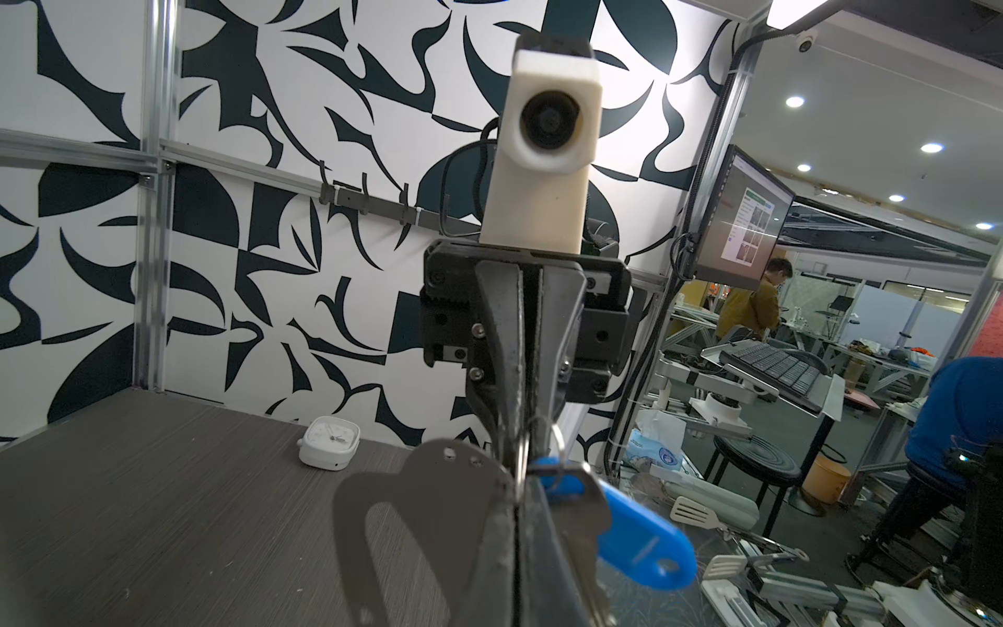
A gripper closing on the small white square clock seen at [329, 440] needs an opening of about 3.7 inches.
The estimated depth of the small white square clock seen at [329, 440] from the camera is 25.2 inches.
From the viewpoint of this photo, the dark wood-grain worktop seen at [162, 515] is 19.0 inches away.
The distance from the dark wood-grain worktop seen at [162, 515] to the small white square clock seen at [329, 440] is 8.6 inches.
